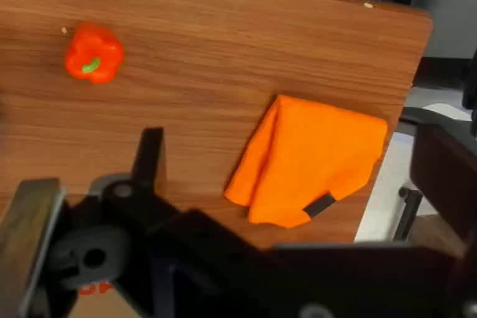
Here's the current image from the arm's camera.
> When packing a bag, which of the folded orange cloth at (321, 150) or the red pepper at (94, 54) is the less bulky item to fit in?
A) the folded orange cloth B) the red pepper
B) the red pepper
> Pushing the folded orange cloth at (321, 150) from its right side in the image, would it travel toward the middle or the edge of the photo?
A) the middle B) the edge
A) the middle
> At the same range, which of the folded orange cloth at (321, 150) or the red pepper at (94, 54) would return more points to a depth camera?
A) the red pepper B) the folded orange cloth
B) the folded orange cloth
